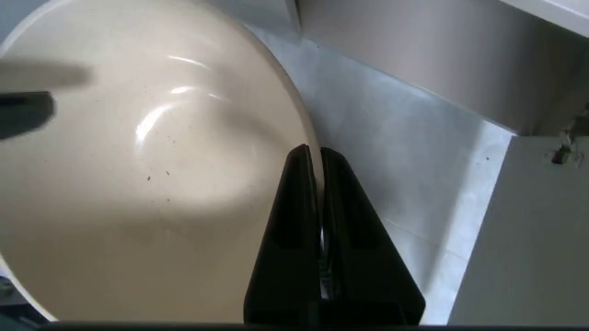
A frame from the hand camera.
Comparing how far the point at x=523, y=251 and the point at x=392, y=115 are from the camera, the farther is the point at x=392, y=115.
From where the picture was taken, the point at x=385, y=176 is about 59.5 cm away.
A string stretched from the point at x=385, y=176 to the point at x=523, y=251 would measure 26.3 cm.
